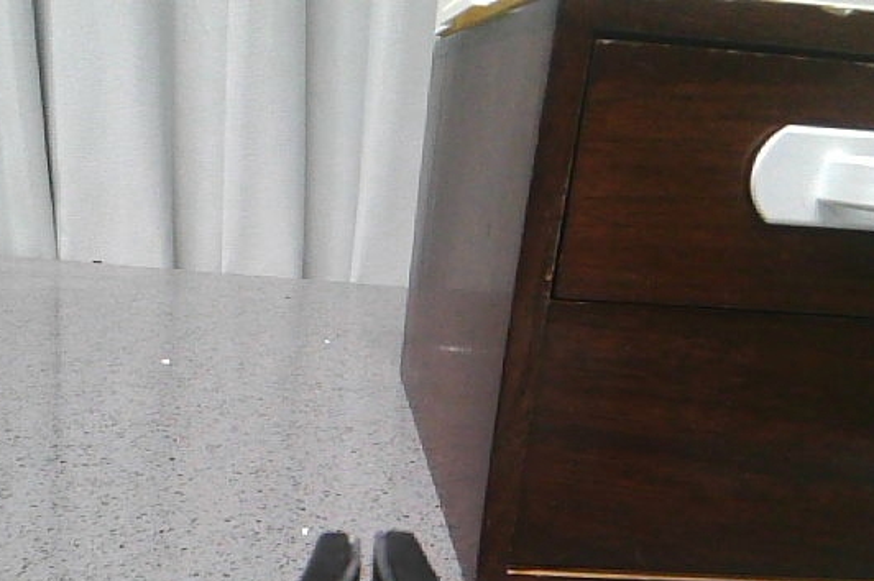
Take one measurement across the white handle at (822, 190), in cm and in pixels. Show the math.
True size ≈ 3.1 cm
Opposite edges: (820, 228), (827, 128)
Size in the image = √((827 − 820)² + (228 − 128)²) = 100 px
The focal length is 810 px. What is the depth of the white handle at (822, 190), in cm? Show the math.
Distance = focal length × true size / size in the image = 810 × 3.1 / 100 = 25.1 cm
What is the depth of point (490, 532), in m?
0.293
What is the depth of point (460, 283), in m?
0.353
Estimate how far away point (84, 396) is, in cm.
46.2
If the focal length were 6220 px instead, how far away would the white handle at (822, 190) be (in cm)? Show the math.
Distance = focal length × true size / size in the image = 6220 × 3.1 / 100 = 192.8 cm
